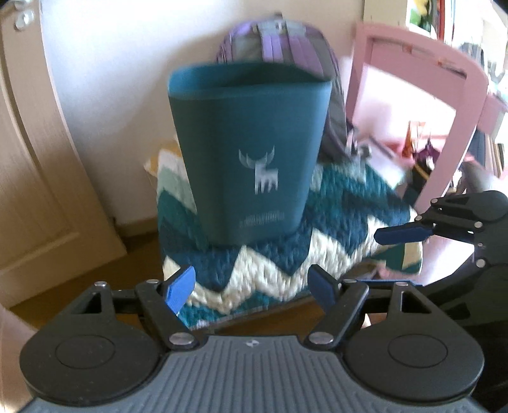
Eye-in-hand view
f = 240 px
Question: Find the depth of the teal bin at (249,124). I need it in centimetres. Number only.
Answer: 25.5

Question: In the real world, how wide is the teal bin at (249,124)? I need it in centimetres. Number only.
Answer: 18.7

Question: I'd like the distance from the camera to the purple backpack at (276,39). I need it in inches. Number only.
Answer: 19.2

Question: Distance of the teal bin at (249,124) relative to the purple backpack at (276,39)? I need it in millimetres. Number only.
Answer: 414

